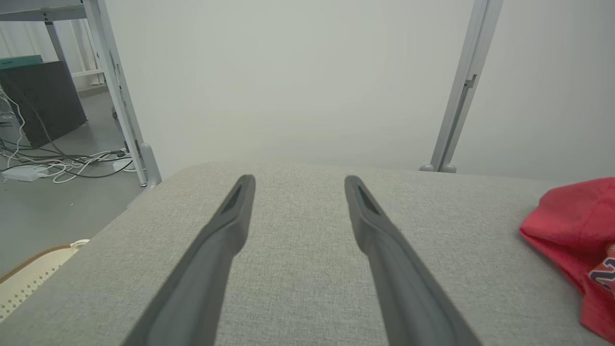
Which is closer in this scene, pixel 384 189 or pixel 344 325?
pixel 344 325

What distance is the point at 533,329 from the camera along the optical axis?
0.583 ft

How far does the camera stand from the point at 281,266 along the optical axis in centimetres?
23.6

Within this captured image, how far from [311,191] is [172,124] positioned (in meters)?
0.665

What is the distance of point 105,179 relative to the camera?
113.3cm

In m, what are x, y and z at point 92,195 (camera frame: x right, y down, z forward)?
(-0.970, 0.140, 1.016)

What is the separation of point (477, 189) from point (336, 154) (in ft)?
1.418

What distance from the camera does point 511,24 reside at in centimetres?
53.7

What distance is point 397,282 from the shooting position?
2.47 inches

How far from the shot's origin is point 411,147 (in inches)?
27.76

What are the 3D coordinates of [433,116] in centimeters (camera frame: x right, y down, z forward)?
(34.9, -13.7, 65.4)

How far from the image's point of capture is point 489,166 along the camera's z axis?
709mm

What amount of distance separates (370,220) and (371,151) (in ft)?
2.208

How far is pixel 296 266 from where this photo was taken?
9.28 inches

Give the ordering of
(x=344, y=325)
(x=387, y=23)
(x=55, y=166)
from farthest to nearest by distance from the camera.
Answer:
(x=55, y=166) > (x=387, y=23) > (x=344, y=325)

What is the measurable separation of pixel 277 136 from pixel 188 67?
13.09 inches

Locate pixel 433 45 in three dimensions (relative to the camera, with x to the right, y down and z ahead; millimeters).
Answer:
(311, -296, 575)

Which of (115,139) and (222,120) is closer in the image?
(222,120)

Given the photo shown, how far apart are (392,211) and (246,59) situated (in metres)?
0.572

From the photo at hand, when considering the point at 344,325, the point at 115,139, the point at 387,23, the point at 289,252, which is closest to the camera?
the point at 344,325

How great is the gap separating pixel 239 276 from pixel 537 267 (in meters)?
0.300

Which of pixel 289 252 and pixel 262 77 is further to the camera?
pixel 262 77

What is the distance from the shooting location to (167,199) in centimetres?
35.9
